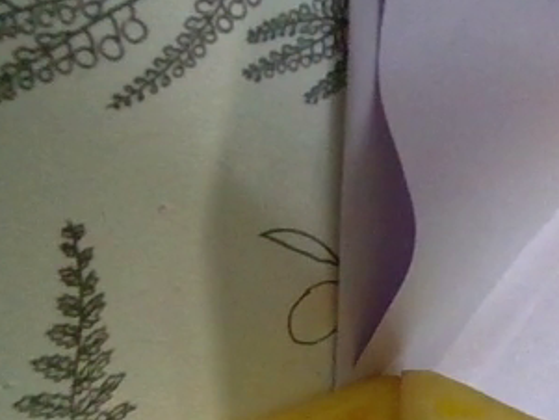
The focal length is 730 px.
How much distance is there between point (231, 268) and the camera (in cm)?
7.4

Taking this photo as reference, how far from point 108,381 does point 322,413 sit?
2.4cm

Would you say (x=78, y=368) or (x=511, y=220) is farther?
(x=511, y=220)

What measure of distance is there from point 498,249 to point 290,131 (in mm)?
39

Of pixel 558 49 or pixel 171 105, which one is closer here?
pixel 171 105

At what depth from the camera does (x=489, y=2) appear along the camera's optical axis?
77mm

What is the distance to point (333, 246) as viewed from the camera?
0.263 ft

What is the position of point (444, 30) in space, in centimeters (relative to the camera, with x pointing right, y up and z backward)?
(1.8, 1.9, -7.6)

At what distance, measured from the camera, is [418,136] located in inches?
3.14

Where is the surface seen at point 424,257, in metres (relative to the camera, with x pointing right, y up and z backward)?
(0.018, -0.006, -0.088)

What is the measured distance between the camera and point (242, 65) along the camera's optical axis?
6.6 cm

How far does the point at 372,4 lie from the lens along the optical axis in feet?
0.230

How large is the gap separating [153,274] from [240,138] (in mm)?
15

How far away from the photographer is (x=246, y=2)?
0.208 ft

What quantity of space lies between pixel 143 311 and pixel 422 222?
34mm

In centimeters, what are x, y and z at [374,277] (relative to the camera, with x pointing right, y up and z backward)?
(1.1, -0.8, -8.5)

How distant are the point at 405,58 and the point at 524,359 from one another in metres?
0.058

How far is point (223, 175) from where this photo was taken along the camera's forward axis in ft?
0.227

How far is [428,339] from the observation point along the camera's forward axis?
0.309 ft

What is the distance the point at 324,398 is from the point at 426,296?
0.058ft
